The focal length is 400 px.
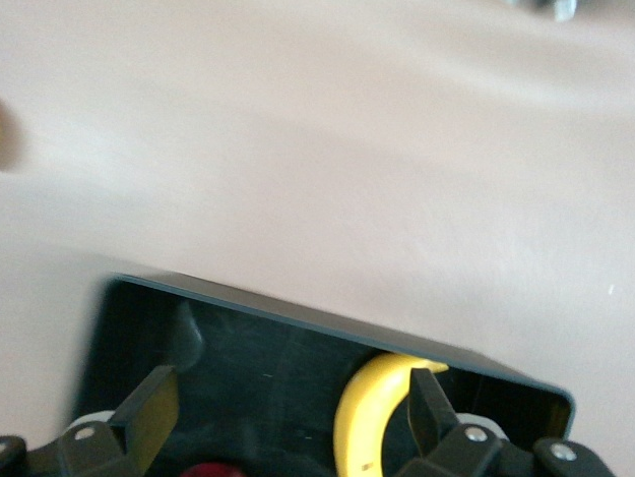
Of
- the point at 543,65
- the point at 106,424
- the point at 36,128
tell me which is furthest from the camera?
the point at 543,65

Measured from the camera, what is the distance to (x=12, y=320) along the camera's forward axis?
1.076 feet

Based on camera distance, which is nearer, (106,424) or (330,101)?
(106,424)

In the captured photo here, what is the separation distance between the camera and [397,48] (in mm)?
340

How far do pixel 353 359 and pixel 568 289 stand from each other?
207mm

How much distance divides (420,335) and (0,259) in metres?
0.36

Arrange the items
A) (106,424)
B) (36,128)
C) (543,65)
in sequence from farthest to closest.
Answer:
(543,65) → (36,128) → (106,424)

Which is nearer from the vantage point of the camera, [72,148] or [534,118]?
[72,148]

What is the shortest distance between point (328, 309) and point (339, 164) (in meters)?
0.13

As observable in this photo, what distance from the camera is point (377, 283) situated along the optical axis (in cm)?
34.5

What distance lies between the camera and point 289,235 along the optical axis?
0.34 meters

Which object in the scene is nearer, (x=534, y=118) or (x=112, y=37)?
(x=112, y=37)

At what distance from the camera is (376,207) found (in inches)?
13.51

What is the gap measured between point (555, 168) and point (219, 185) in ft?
0.98

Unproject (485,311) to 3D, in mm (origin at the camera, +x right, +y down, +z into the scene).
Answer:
(150, 66, 352)

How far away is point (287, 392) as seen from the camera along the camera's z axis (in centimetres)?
34.1

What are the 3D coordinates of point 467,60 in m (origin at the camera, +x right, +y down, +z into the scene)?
(0.132, -0.156, 0.343)

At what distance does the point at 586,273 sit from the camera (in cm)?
35.6

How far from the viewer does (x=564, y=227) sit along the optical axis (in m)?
0.35

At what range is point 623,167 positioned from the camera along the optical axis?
35.5 cm

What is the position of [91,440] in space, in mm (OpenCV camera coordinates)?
(-58, 52, 101)

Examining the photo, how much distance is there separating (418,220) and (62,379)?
0.34 metres

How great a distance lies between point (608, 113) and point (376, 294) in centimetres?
26.6
